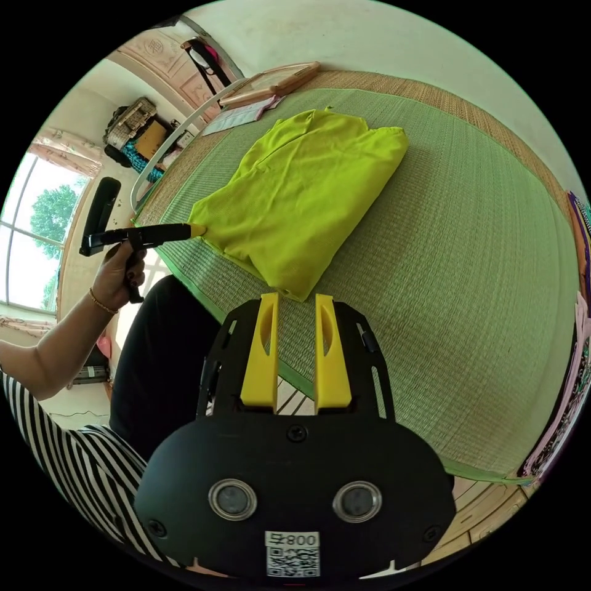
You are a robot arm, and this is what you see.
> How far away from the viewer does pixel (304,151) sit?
Its depth is about 9.5 inches.
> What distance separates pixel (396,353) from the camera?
Pixel (396,353) sits about 7.2 inches away.
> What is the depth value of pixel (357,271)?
About 8.4 inches from the camera.
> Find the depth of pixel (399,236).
It's roughly 7.9 inches from the lens.
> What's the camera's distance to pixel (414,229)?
It's about 7.7 inches away.
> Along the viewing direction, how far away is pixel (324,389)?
Roughly 2.5 inches from the viewpoint.
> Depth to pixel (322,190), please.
Its depth is about 8.9 inches.
